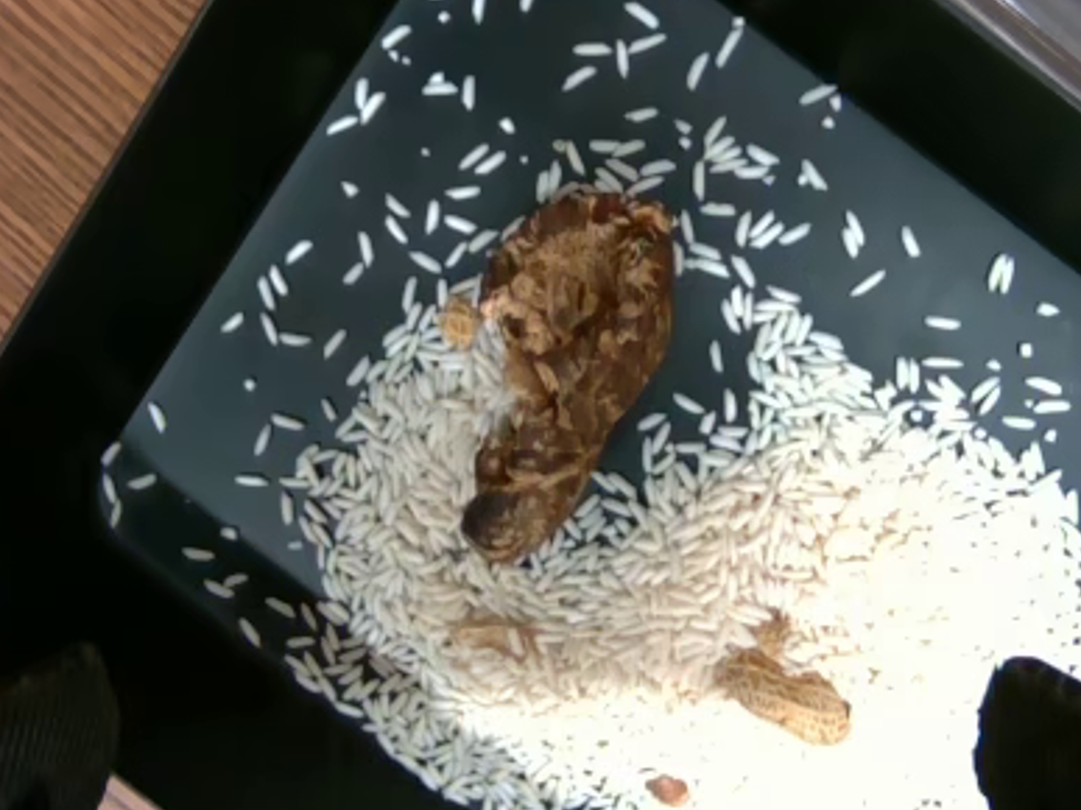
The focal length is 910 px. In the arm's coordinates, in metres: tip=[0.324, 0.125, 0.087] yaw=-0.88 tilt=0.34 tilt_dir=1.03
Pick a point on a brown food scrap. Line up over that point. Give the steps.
Brown food scrap: at (576, 291)
Where the gripper would land: (597, 485)
Error right in the image: about -0.003 m
Error up in the image: about 0.039 m
Image right, in the arm's axes = (cos(yaw), sin(yaw)) = (cos(-0.88), sin(-0.88)) = (0.637, -0.771)
Image up, in the arm's axes = (-sin(yaw), cos(yaw)) = (0.771, 0.637)
Move = error right * image right + error up * image up = -0.003 * (0.637, -0.771) + 0.039 * (0.771, 0.637) = (0.028, 0.027) m
Goal = tip + move = (0.324, 0.125) + (0.028, 0.027) = (0.352, 0.152) m
Distance to move = sqrt(0.028^2 + 0.027^2) = 0.039 m
Already lined up (within 0.02 m)? 0.039 >= 0.02, so no
